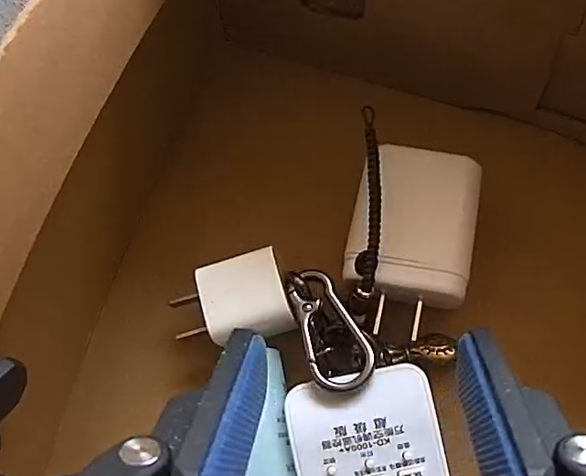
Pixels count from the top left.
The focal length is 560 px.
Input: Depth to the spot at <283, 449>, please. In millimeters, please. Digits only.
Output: 175
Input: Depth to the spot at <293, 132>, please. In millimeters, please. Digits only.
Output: 230
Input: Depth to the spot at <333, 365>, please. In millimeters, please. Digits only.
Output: 179
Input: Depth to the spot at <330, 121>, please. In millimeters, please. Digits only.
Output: 228
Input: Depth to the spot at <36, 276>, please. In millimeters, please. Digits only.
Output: 172
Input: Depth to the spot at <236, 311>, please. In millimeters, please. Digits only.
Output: 187
